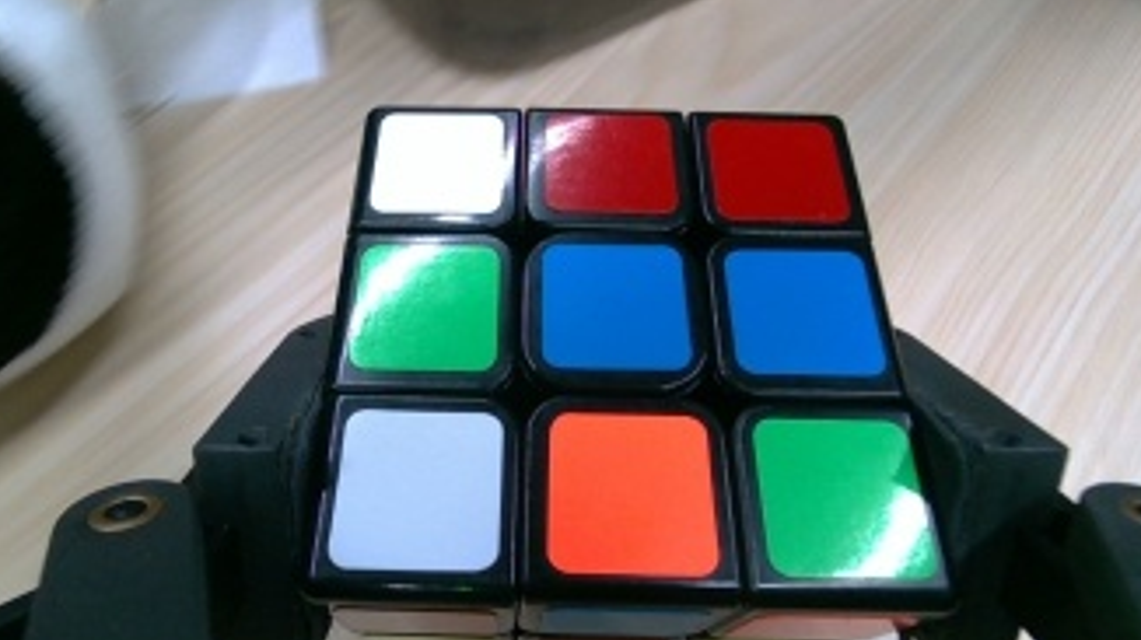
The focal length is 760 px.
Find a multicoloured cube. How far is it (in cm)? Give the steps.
Location: (624, 491)
Opposite edges: (326, 385), (904, 395)
Apparent span = sqrt((904 - 326)**2 + (395 - 385)**2) = 578 px
Physical span ~ 5.1 cm
Distance from the camera = focal length * physical span / apparent span = 760 * 5.1 / 578 = 6.7 cm
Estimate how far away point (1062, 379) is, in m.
0.16
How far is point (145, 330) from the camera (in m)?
0.17
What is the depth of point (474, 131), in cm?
8.0
